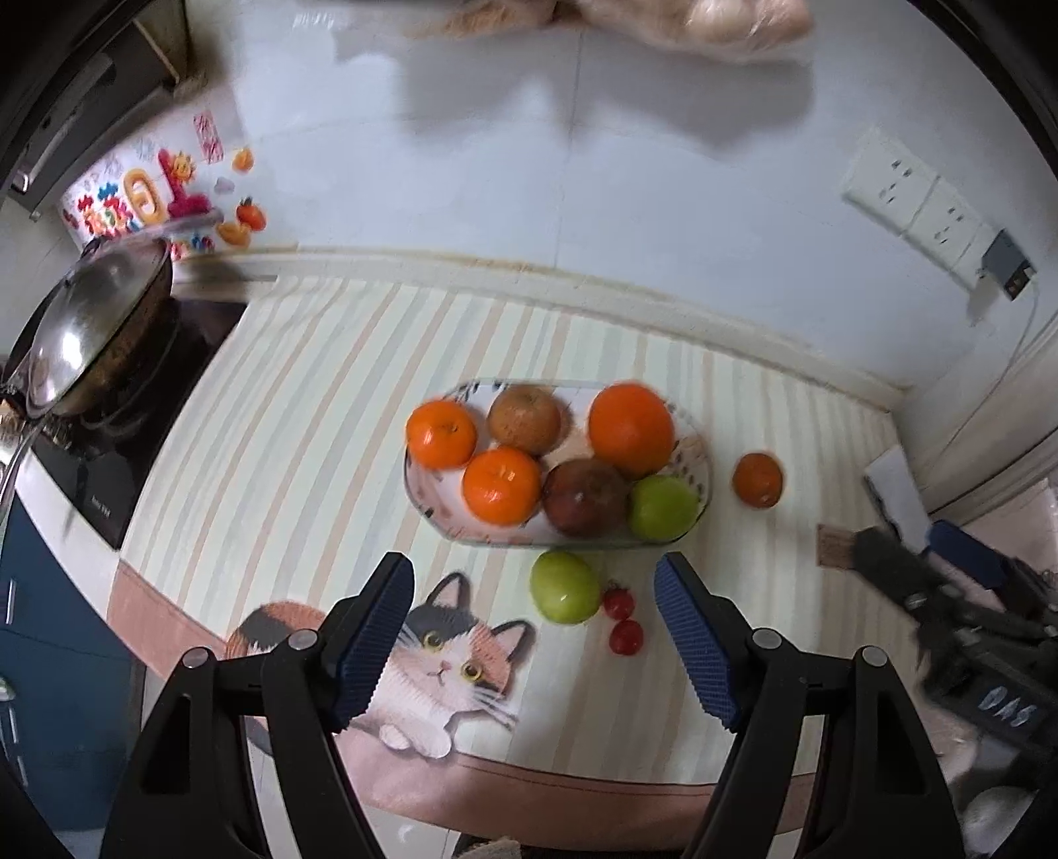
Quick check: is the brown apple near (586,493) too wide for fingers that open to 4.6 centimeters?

yes

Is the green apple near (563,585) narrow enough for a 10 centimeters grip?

yes

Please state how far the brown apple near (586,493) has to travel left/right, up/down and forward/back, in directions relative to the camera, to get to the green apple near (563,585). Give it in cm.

1.7 left, 6.6 down and 1.5 back

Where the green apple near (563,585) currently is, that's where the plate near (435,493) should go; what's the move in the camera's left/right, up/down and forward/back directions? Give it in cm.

10.6 right, 6.0 down and 6.1 back

